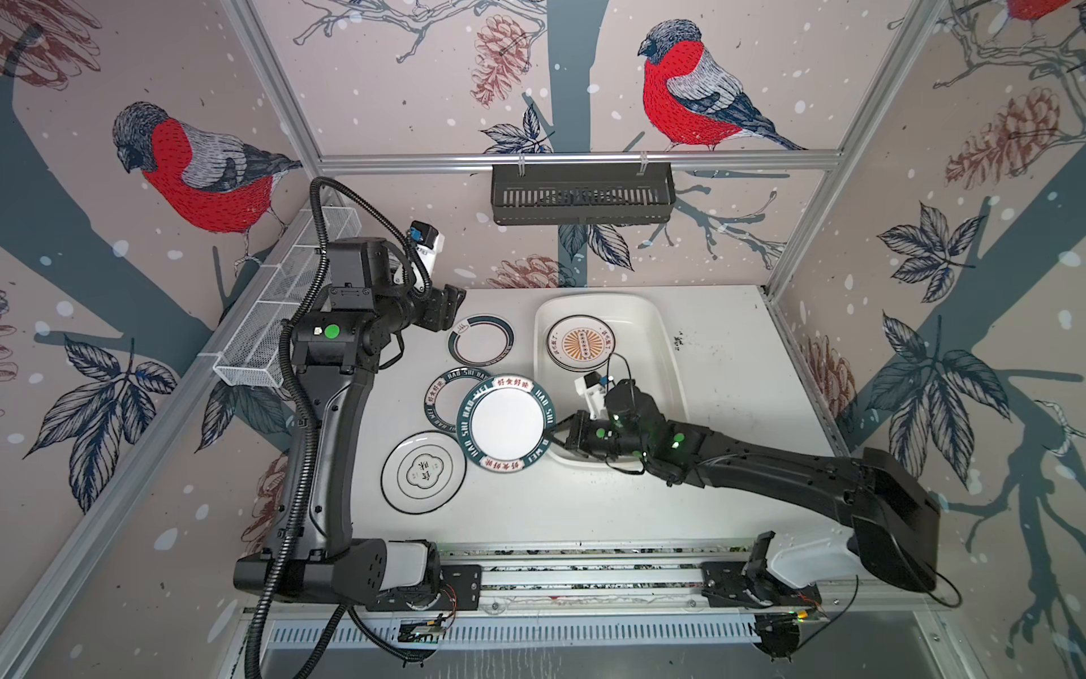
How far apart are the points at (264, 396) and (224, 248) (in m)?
0.291
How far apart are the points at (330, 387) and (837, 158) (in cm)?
110.2
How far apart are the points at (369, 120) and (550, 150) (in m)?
0.402
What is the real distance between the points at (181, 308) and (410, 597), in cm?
58.8
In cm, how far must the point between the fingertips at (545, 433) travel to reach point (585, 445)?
10.5
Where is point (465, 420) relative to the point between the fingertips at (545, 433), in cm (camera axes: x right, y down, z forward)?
-14.6, -2.2, 0.3
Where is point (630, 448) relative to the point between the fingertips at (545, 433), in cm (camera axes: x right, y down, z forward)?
13.5, -0.4, -11.1
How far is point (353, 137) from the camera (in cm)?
91.2
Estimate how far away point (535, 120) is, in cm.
91.0
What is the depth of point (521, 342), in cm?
112.0
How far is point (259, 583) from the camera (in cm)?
36.7
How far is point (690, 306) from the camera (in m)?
1.207
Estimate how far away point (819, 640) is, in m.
0.693
